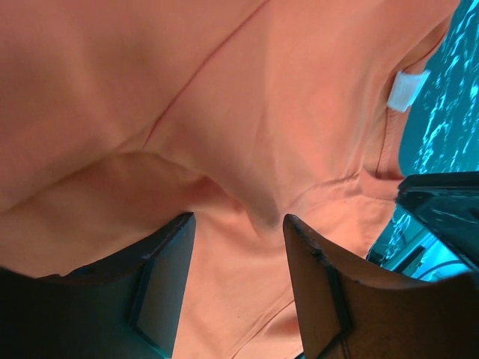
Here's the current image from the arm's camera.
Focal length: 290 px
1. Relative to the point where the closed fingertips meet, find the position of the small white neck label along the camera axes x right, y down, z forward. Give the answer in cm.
(11.9, -8.7, 5.3)
